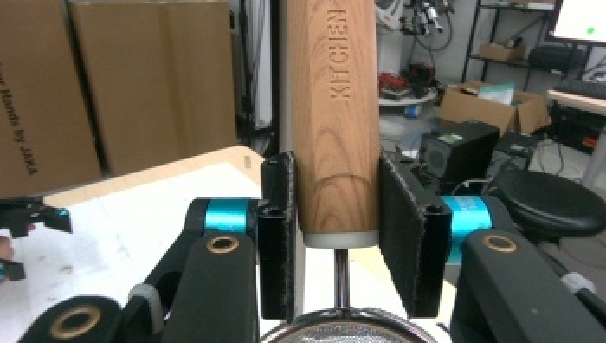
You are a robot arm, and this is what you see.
> Out of the handle at pixel (335,99) and point (32,167), which is closer in? Reply in plain English.
The nearer to the camera, of the handle at pixel (335,99) and point (32,167), is the handle at pixel (335,99).
> How much distance separates the camera from point (475,175)? Reply in plain English.
The image puts point (475,175) at a depth of 1.81m.
> What distance separates point (393,120) from the camera? Reply in plain English.
Point (393,120) sits 3.01m from the camera.
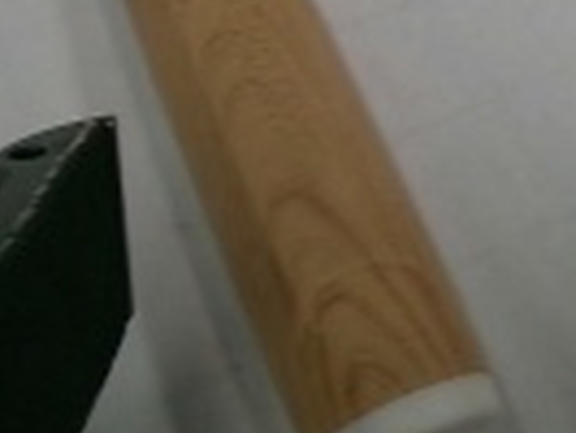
> Out of point (469,2) and the wooden-handled utensil at pixel (275,106), which is closer in? Reply in plain English.
The nearer to the camera, of point (469,2) and the wooden-handled utensil at pixel (275,106), is the wooden-handled utensil at pixel (275,106).
> How much distance separates the camera from point (456,106)? Reply in plain English.
The image puts point (456,106) at a depth of 0.13m.
> What distance separates point (560,197) from the camera? Reply in plain English.
Point (560,197) sits 0.12m from the camera.
